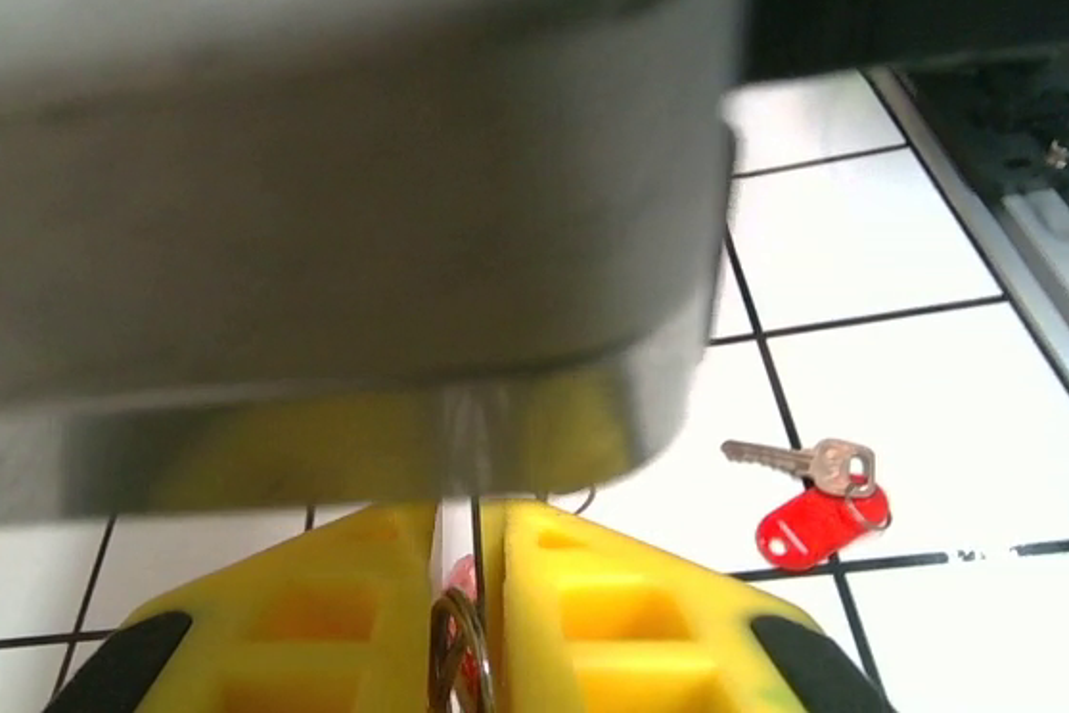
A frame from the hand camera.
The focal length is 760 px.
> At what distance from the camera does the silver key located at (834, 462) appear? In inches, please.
11.0
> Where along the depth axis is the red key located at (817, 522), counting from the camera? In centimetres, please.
26.7
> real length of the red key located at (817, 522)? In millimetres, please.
47
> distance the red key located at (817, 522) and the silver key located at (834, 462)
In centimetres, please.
2.5
